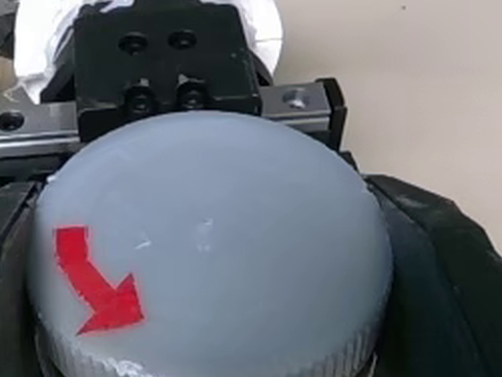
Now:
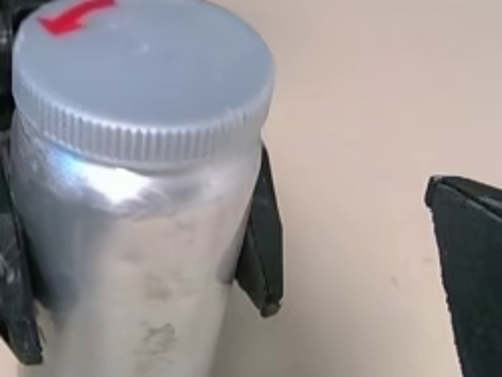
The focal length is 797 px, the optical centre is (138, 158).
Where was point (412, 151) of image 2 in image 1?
out of view
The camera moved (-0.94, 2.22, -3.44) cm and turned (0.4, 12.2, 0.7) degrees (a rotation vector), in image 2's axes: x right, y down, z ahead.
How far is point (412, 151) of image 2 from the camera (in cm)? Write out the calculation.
Match in image 1: out of view, so can't triangulate
Depth by eye ≈ 41.0 cm
